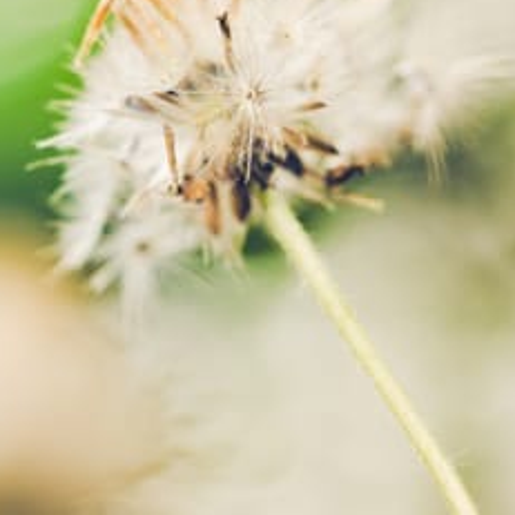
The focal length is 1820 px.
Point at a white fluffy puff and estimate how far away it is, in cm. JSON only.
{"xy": [235, 110], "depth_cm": 9.4}
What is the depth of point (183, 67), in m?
0.10
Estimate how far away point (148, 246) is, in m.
0.10
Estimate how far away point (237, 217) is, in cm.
9.3
